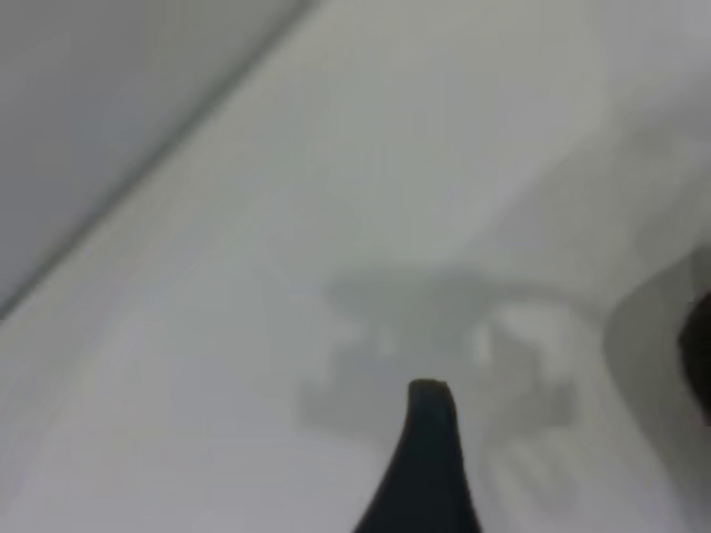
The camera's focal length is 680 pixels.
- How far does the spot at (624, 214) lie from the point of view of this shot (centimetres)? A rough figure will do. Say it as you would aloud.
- Forty-one centimetres.
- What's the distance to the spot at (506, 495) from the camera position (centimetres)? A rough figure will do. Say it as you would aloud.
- Forty-one centimetres.
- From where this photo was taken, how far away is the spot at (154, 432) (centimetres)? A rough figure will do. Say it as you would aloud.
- Forty-three centimetres.
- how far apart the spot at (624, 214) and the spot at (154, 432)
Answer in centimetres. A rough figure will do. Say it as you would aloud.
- Thirty-two centimetres.
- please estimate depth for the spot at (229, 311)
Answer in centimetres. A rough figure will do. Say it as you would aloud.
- Forty-three centimetres.
